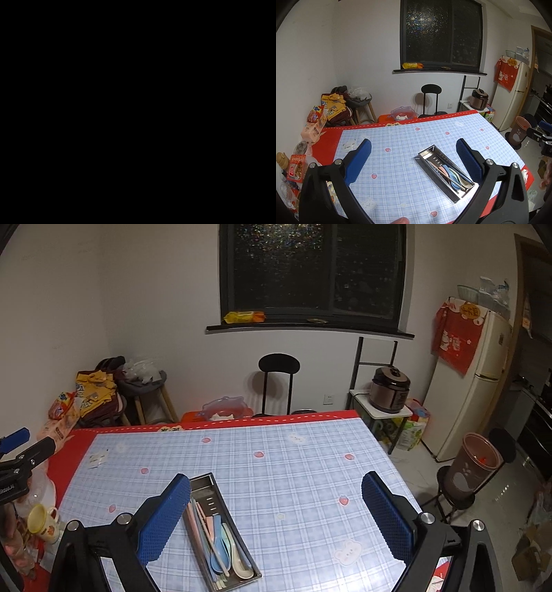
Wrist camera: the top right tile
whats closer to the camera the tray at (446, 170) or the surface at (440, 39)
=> tray at (446, 170)
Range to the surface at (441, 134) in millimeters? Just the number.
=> 603
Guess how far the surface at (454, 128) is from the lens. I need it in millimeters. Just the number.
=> 641
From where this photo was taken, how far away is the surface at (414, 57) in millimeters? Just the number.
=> 1273
